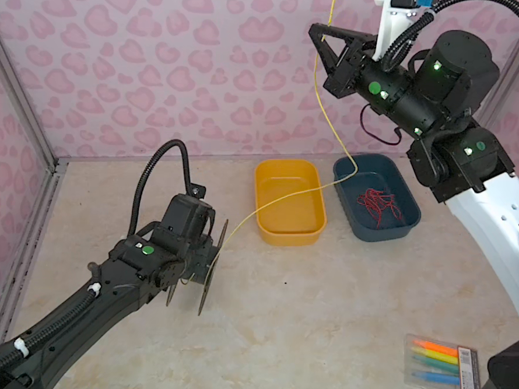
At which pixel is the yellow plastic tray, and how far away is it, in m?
(289, 200), 0.782 m
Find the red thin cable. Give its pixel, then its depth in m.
(375, 201), 1.077 m
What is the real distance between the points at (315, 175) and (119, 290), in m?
0.70
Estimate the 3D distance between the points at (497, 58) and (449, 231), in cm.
42.5
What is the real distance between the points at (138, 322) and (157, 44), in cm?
62.4
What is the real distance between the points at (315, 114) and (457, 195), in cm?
72.0
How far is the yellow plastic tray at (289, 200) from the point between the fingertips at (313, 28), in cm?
30.5
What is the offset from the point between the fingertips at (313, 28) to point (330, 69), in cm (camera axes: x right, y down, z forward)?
2.0, 6.1, -1.8
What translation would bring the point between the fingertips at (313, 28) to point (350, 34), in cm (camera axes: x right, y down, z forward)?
3.7, 2.6, -4.9
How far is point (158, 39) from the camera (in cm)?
99.7
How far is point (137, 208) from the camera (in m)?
0.63
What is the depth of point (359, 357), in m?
0.88
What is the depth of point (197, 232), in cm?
65.3
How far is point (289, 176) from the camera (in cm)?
112.5
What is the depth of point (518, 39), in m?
1.00
